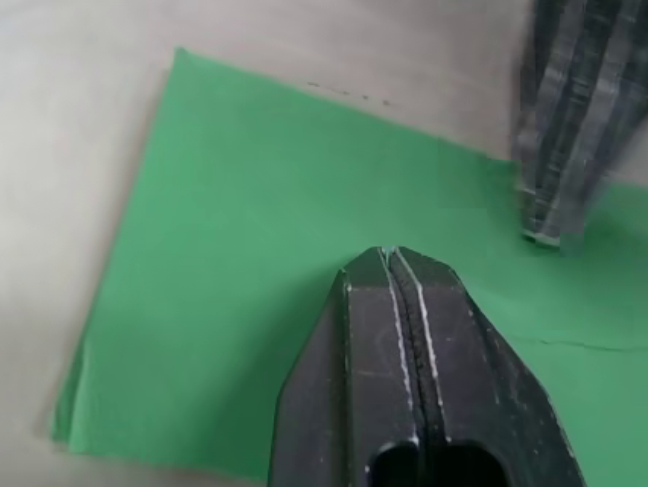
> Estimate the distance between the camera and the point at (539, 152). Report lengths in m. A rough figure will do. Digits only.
0.11
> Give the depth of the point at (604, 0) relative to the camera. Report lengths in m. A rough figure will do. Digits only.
0.11
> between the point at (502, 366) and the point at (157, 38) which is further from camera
point at (157, 38)
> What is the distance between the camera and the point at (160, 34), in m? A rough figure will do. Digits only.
0.13
